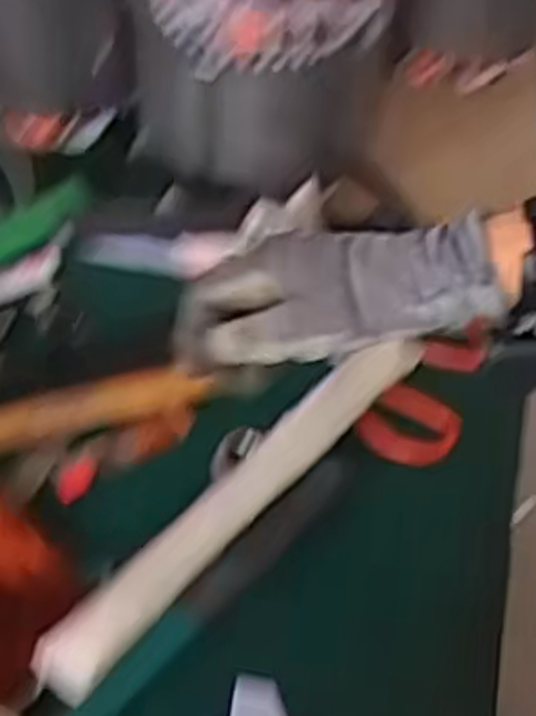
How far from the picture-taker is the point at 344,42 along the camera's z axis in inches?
24.74

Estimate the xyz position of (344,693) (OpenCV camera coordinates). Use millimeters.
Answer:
(56, 242, 713)

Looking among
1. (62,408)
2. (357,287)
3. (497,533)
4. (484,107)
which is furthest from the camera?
(484,107)

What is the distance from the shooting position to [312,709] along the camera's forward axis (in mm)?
715

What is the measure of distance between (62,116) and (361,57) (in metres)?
0.21

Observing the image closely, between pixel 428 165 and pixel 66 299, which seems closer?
pixel 66 299

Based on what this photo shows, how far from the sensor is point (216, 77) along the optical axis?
0.64m

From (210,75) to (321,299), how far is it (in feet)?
0.75

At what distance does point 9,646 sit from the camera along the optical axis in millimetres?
533

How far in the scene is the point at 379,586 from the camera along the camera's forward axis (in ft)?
2.30

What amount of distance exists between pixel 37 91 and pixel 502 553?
44.5 centimetres

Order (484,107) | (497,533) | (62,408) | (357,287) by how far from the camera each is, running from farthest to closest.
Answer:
(484,107), (497,533), (62,408), (357,287)

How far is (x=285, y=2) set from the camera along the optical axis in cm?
60.2

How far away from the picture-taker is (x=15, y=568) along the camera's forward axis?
1.757 ft

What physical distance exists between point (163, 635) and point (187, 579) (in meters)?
0.03

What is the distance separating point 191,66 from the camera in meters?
0.64

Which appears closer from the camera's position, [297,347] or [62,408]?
[297,347]

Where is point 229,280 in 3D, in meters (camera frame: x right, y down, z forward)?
(-0.019, -0.035, 0.492)

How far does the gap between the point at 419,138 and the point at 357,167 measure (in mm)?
150

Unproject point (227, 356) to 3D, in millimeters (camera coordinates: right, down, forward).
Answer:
(-20, 0, 500)

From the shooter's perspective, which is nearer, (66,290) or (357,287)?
(357,287)

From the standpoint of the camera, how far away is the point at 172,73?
649mm

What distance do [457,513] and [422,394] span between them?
0.09 meters
